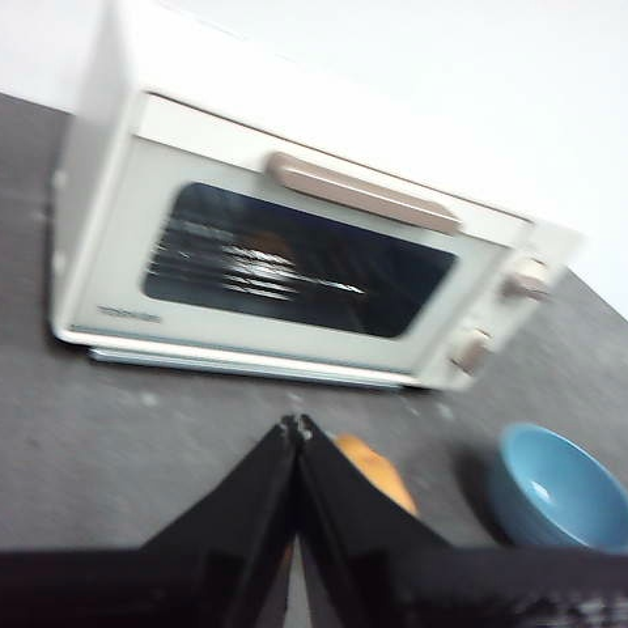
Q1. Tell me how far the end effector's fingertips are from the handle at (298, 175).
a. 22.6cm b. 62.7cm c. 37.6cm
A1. a.

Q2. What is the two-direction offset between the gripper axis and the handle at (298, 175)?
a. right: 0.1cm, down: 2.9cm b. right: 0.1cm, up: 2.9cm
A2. b.

